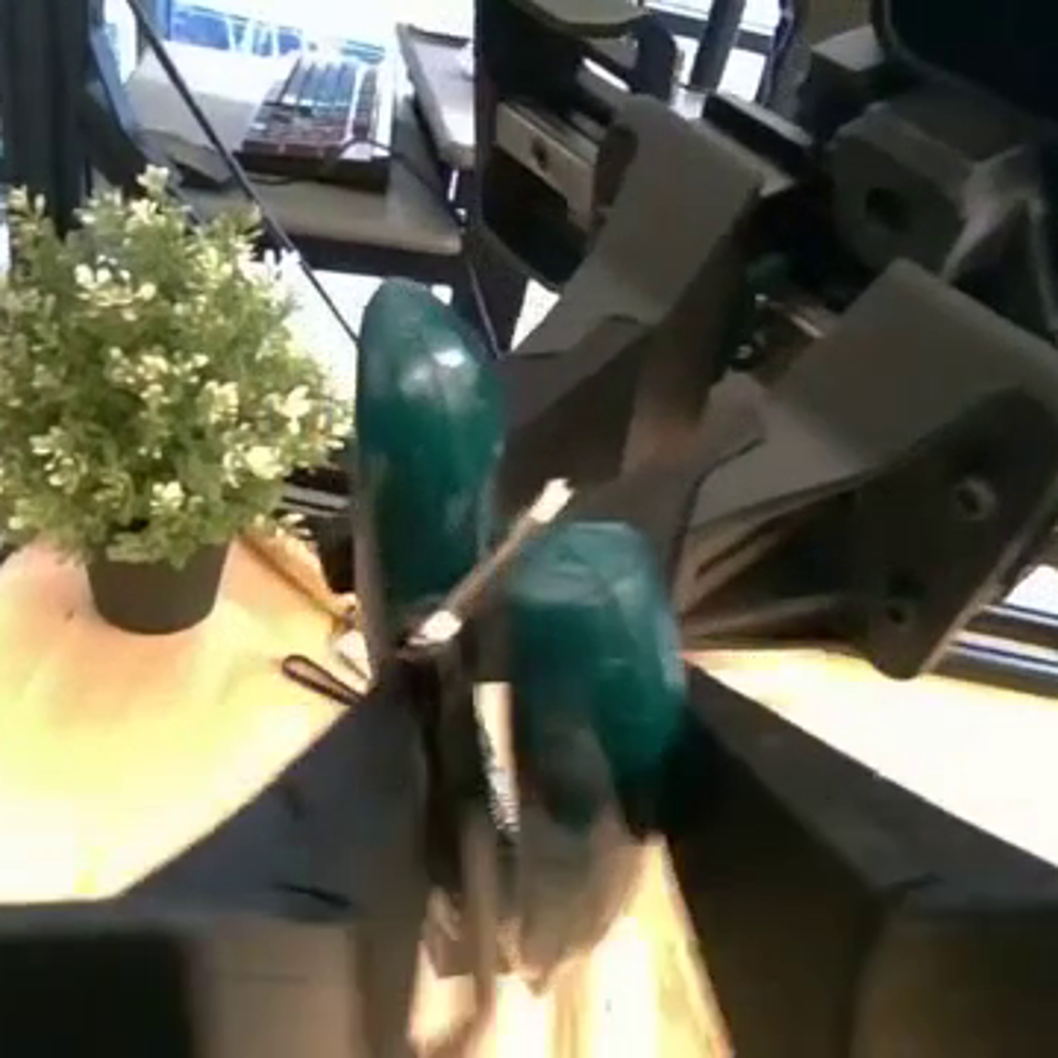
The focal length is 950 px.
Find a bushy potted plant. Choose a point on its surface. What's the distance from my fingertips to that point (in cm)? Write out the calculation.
Where the fingertips would meet: pixel (562, 690), depth ≈ 10.9 cm
Bushy potted plant: pixel (133, 398), depth ≈ 39.2 cm
Ahead = object depth - fingertip depth = 39.2 - 10.9 = 28.3 cm
Right of the fingertips ≈ -14.9 cm
Down from the fingertips ≈ -7.2 cm
Distance = sqrt(ahead^2 + right^2 + down^2) = sqrt(28.3^2 + (-14.9)^2 + (-7.2)^2) = 32.8 cm
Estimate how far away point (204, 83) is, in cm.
106.7
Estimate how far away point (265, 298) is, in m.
0.420
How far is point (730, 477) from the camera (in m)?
0.116
